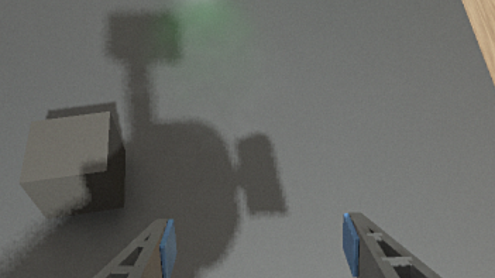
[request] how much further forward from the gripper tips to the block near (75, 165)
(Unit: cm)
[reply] Around 10.7 centimetres.
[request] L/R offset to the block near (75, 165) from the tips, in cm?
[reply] 10.4 centimetres left.
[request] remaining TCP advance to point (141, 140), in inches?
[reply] Around 6.8 inches.
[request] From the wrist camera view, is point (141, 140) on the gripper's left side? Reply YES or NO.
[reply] YES.
